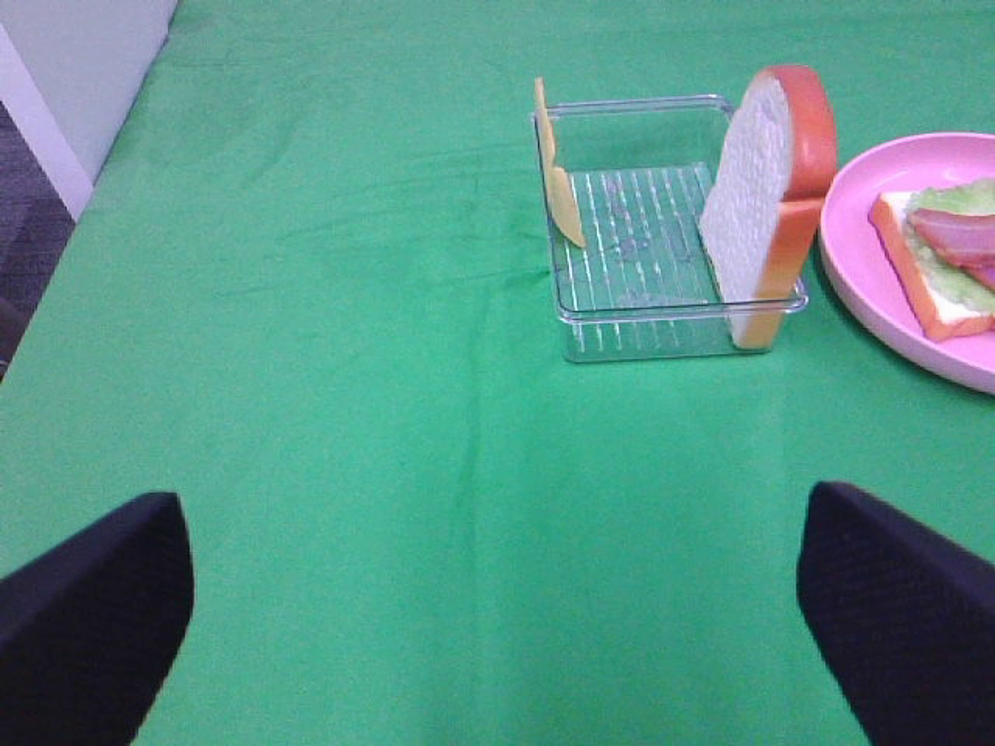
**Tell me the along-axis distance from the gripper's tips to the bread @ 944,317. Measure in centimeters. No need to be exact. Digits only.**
30

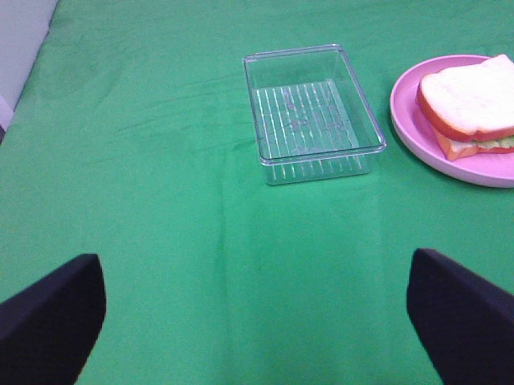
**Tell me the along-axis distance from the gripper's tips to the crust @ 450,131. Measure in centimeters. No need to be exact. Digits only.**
32

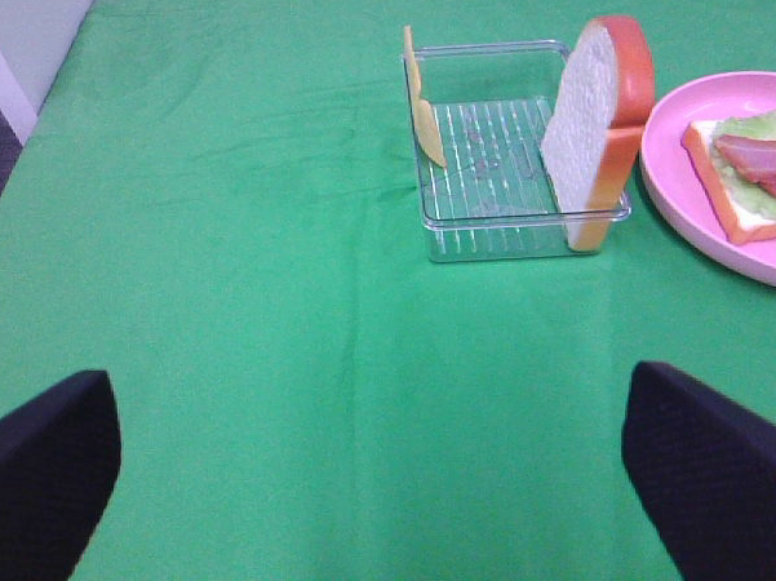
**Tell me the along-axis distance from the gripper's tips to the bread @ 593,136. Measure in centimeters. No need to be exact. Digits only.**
29

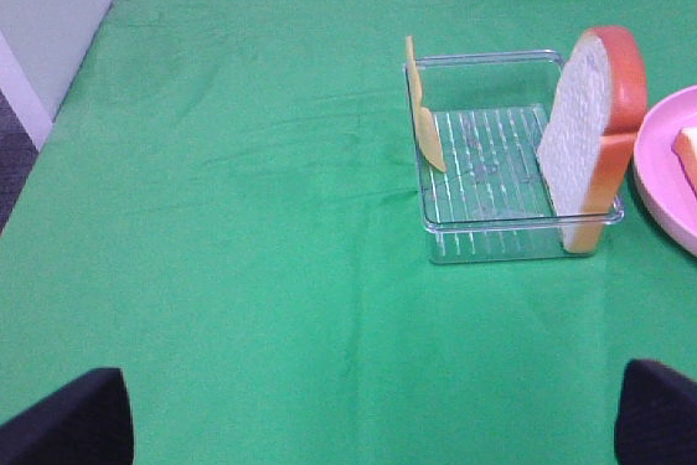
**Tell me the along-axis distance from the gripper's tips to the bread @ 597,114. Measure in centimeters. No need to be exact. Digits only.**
27

